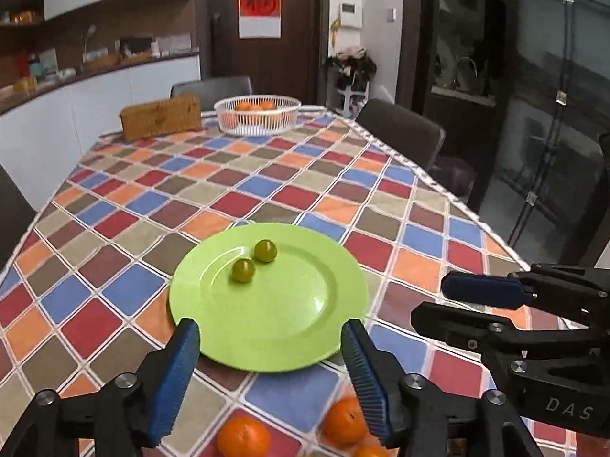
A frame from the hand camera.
In the comparison between the green plate at (282,320) and the wicker box at (179,113), the closer to the camera is the green plate.
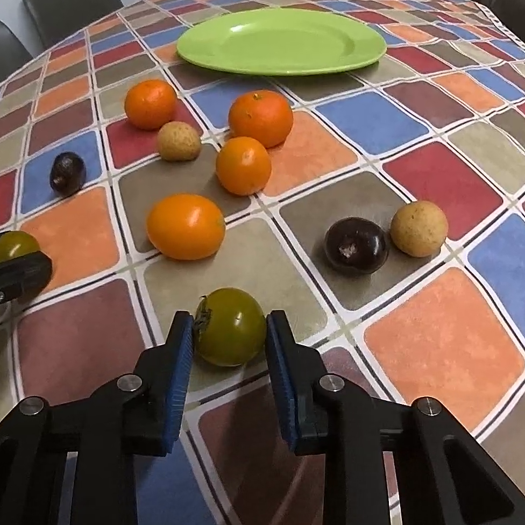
In the comparison between the dark round fruit at (354,245) and the tan fruit at (177,140), the closer to the camera is the dark round fruit.
